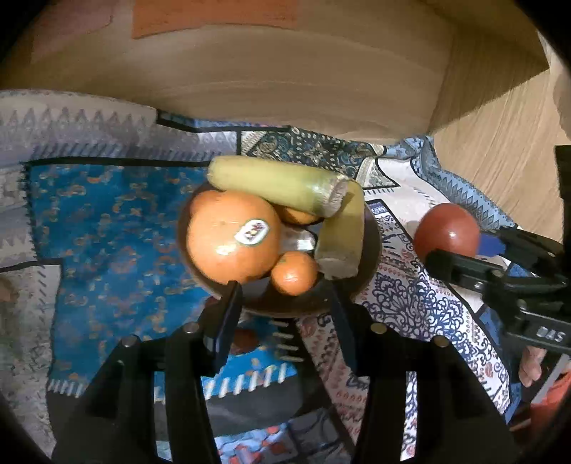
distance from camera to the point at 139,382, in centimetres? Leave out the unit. 4.7
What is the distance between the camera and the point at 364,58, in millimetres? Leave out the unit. 234
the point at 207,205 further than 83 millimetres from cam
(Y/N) Y
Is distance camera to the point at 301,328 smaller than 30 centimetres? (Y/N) Y
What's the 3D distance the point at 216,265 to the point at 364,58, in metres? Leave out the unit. 0.334
